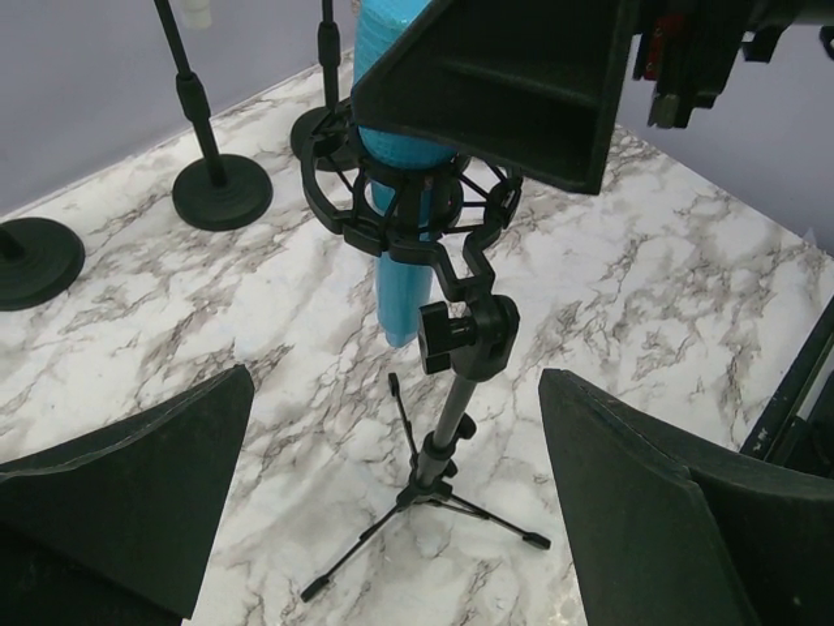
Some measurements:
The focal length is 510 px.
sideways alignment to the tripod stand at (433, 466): 15 mm right
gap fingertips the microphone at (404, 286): 126 mm
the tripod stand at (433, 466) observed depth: 325 mm
